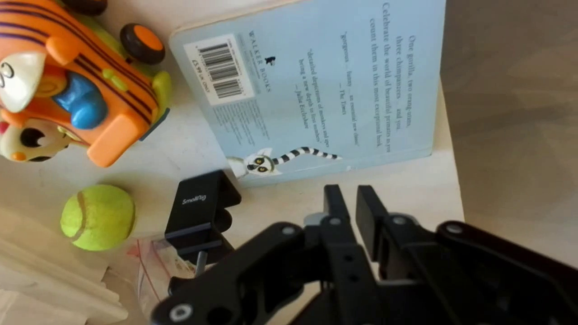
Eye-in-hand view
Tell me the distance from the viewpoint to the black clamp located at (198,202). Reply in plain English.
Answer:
Depth: 30.9 cm.
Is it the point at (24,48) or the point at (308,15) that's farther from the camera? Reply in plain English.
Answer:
The point at (308,15) is further away.
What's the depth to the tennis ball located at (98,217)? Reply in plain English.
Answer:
The tennis ball located at (98,217) sits about 30.9 cm away.
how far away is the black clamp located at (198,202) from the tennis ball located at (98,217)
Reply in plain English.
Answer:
~9.4 cm
